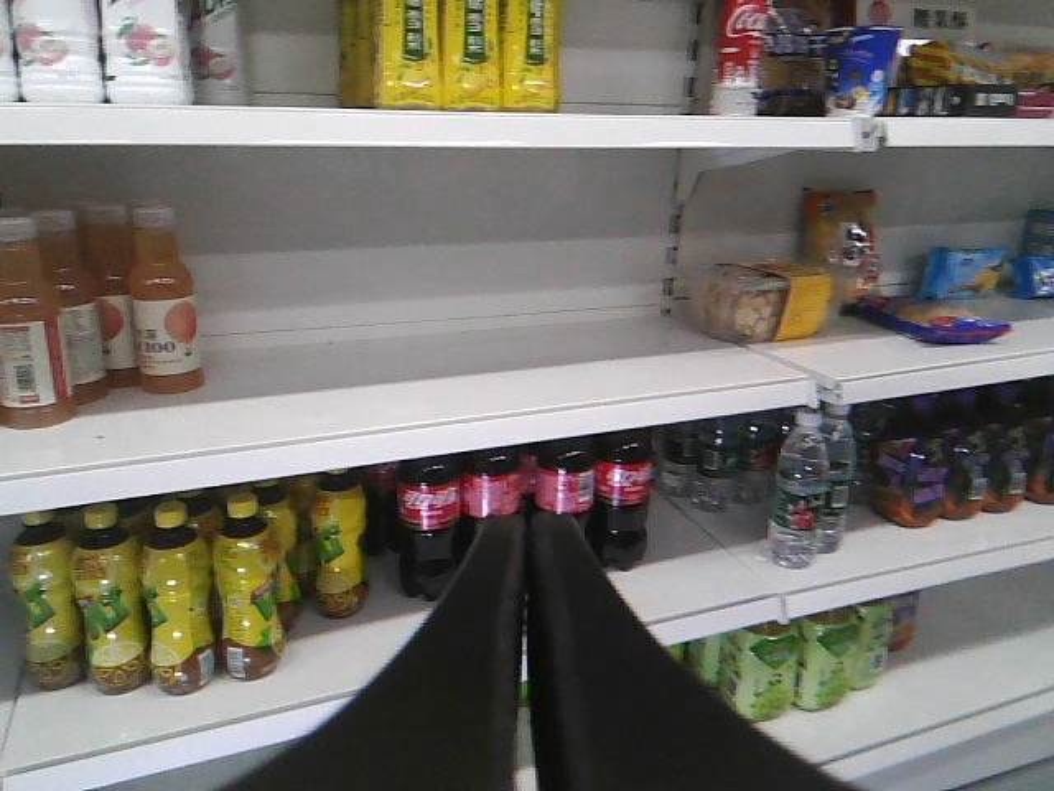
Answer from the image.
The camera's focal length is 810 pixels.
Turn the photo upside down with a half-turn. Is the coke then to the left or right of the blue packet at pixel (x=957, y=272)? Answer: right
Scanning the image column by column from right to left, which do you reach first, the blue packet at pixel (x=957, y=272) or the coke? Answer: the blue packet
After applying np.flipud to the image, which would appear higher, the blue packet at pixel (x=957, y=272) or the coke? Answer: the coke
